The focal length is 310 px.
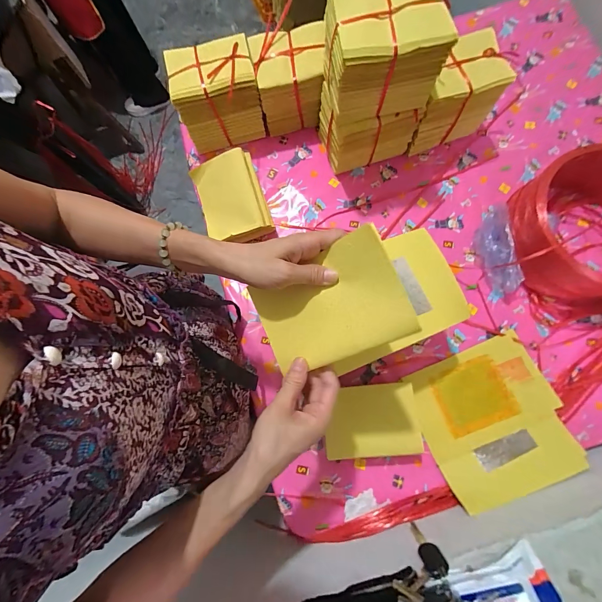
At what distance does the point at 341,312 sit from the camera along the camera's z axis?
0.325 meters

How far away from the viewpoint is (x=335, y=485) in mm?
561

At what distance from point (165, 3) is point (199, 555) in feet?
7.936

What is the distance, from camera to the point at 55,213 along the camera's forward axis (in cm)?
32.4

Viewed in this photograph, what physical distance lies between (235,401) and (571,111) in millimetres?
942

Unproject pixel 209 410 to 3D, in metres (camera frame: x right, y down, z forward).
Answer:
(-0.123, 0.147, 0.414)

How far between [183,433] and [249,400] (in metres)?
0.248

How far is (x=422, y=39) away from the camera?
41.6cm

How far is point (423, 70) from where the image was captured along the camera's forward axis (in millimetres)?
461

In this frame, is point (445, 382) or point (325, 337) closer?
point (325, 337)

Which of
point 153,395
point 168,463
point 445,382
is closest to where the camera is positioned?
point 153,395

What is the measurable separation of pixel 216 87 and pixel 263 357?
52.2cm

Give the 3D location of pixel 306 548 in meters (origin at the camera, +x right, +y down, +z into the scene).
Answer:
(0.010, 0.438, 0.541)

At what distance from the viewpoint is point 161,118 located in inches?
61.57

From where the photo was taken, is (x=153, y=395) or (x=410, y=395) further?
(x=410, y=395)

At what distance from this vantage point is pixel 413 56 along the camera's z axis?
433 mm

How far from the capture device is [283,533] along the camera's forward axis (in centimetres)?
61.6

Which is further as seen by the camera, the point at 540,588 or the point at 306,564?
the point at 306,564

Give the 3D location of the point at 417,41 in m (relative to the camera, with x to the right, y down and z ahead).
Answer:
(0.158, -0.354, 0.417)

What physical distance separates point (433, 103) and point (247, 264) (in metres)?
0.490

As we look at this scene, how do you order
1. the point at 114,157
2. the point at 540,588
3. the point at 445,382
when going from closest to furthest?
the point at 540,588, the point at 445,382, the point at 114,157

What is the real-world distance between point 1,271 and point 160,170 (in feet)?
5.025

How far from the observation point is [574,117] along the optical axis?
26.90 inches
